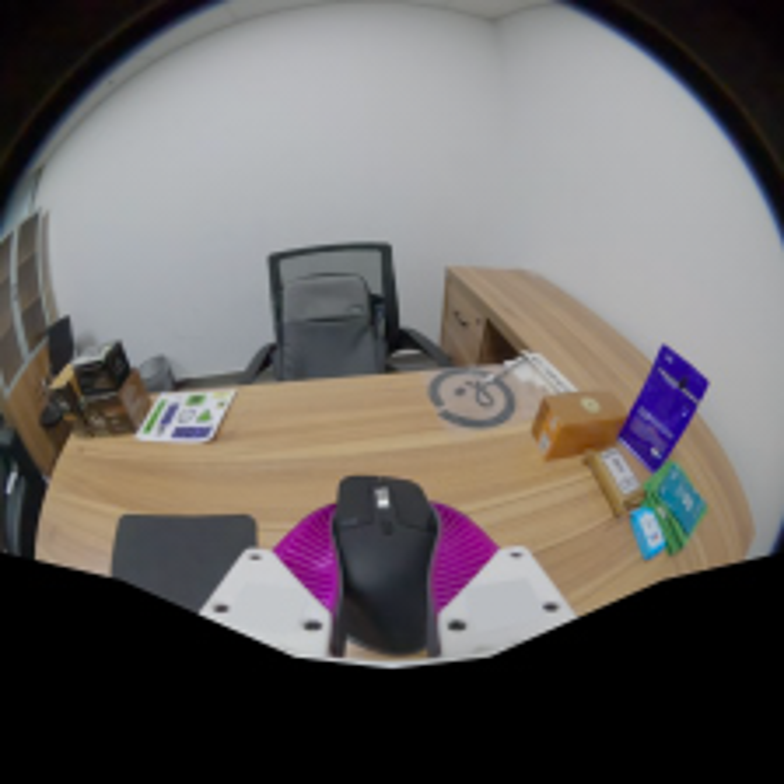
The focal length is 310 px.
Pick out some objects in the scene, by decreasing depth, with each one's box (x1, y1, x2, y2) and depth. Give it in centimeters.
1. gray trash bin: [140, 357, 175, 392], 158.9 cm
2. black office chair: [242, 242, 452, 385], 88.8 cm
3. white sticker sheet: [136, 388, 234, 444], 47.9 cm
4. brown cardboard box: [532, 392, 626, 458], 37.8 cm
5. black mouse pad: [112, 514, 256, 612], 26.9 cm

